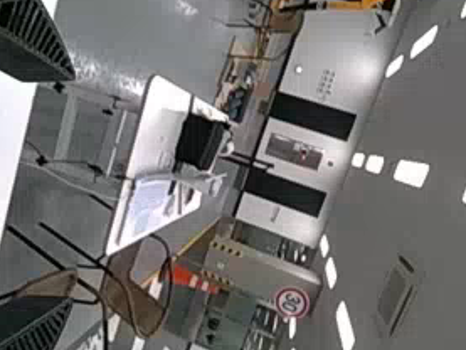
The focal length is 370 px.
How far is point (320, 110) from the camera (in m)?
9.05
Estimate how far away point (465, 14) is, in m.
4.82
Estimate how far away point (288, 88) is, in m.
9.06
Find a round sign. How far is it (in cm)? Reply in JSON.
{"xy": [291, 296], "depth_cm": 506.5}
